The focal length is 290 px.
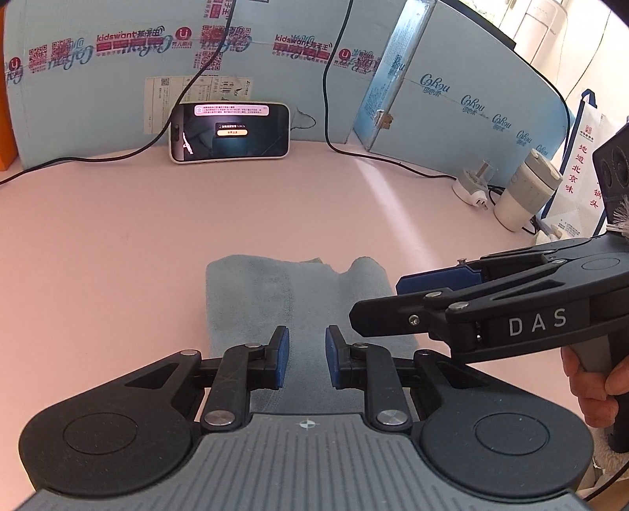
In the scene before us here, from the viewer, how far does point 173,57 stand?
23.5 cm

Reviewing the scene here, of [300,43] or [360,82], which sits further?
[360,82]

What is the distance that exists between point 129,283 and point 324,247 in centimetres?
18.0

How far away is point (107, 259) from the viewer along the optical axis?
0.678 ft

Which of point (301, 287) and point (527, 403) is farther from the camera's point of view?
point (301, 287)

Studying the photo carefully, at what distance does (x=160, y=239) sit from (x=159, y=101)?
17.2cm

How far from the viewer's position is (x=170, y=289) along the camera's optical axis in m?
0.21

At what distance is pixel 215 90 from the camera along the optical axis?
11.43 inches

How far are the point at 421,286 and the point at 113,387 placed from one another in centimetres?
17.9

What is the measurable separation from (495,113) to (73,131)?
63.8 centimetres

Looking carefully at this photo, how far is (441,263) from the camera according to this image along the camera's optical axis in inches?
12.63

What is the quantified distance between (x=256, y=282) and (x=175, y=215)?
0.398 ft

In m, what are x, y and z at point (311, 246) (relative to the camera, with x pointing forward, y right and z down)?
(0.280, 0.007, -0.016)

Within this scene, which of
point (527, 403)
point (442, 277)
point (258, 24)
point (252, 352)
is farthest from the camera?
point (258, 24)

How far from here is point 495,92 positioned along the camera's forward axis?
1.172ft

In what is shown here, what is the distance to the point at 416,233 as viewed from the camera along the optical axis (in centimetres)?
34.3

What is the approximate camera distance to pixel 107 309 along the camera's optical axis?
0.18 meters

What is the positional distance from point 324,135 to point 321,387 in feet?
1.17

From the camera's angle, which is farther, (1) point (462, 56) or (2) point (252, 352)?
(1) point (462, 56)

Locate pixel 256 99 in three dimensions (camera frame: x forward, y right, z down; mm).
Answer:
(322, -59, -202)

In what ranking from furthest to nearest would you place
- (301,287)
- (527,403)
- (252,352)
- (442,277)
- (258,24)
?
(258,24), (301,287), (442,277), (252,352), (527,403)

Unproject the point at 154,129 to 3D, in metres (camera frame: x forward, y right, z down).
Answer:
(0.294, -0.180, -0.160)

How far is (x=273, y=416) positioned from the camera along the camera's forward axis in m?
0.06
